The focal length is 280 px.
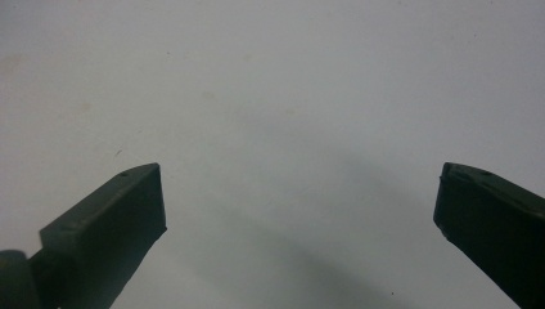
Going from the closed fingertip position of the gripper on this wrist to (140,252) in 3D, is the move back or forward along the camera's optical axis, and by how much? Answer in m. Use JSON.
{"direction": "back", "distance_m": 0.035}

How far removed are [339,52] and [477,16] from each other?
0.392 feet

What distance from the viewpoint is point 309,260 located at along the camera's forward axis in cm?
14.6

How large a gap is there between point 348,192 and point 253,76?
0.107 meters

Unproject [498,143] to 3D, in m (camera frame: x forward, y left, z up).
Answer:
(0.171, -0.139, 0.007)

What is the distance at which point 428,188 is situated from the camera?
160 mm

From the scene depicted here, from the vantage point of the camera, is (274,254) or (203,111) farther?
(203,111)

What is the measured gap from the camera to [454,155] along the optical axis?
0.169 metres

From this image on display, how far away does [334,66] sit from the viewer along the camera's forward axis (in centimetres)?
20.6

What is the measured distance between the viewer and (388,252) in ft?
0.476

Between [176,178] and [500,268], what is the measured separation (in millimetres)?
154

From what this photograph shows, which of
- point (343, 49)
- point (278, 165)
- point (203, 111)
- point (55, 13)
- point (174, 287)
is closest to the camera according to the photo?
point (174, 287)

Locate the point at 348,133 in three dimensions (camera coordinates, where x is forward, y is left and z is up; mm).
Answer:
(179, -49, 13)

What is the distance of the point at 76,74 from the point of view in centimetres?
21.5

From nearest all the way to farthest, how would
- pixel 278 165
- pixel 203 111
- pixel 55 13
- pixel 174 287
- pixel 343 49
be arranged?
pixel 174 287 < pixel 278 165 < pixel 203 111 < pixel 343 49 < pixel 55 13

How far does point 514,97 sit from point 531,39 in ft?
0.204

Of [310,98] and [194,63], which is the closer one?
[310,98]

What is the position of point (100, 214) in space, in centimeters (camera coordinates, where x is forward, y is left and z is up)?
(6.1, 3.8, -1.3)

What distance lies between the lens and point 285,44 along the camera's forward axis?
0.219m

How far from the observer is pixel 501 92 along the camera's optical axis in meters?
0.188

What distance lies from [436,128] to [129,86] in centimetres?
21.6

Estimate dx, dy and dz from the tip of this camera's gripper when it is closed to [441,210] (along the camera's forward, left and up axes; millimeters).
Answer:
(-23, -46, -12)

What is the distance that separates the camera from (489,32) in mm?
214

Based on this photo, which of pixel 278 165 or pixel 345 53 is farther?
pixel 345 53

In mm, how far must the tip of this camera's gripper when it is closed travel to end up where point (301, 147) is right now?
66

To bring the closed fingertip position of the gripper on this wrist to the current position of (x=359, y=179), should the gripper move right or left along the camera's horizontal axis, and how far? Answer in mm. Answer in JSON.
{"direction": "right", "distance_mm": 43}

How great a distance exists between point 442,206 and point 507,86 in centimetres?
16.0
